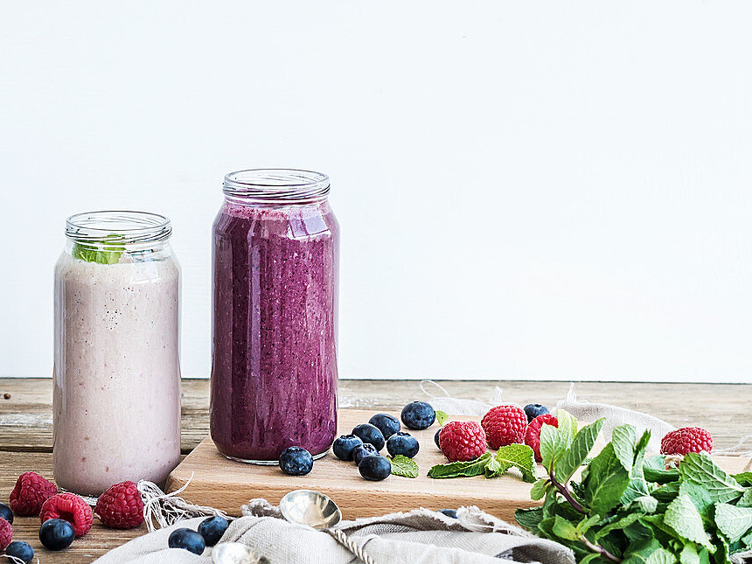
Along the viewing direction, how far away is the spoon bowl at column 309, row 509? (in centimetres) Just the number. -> 70.1
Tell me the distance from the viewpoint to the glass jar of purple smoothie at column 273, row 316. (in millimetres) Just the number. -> 732
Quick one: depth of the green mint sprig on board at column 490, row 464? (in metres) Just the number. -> 0.729
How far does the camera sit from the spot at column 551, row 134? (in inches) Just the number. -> 38.5
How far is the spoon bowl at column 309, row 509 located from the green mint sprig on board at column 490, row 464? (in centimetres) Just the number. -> 9.3
